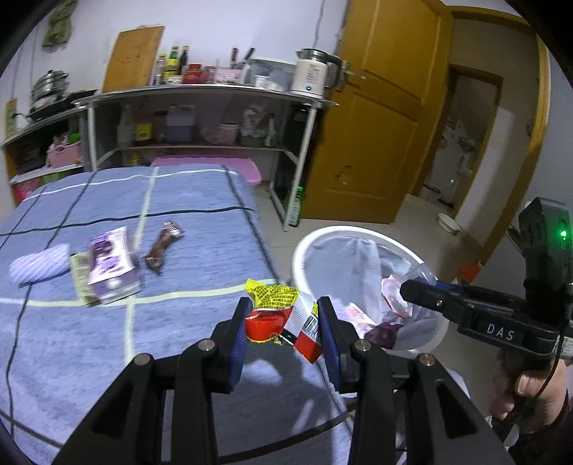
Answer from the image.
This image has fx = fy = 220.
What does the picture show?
A black gripper holds a crumpled wrapper near a table with a patterned cloth and a round white container of items, with cluttered shelves and an open door behind.

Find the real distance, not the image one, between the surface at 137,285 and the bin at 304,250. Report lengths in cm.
20.6 centimetres

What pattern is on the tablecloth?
Crossing lines and floral motifs

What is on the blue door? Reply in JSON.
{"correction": "The door is not blue; it is yellowish-brown.", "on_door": "a handle and panels"}

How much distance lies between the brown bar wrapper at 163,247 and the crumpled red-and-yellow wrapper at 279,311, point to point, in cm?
18.3 centimetres

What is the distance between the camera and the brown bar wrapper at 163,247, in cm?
22.6 centimetres

